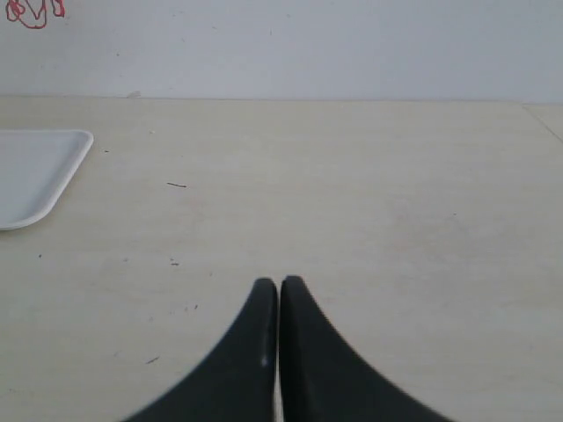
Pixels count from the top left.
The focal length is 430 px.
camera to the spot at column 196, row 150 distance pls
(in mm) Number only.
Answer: 499
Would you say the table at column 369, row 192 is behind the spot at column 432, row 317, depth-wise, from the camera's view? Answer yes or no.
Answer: yes
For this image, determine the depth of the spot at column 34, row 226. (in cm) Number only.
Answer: 39.1
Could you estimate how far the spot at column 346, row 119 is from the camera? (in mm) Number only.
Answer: 568
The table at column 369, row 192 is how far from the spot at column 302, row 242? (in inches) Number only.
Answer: 4.0
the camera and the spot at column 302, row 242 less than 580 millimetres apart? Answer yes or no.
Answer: yes
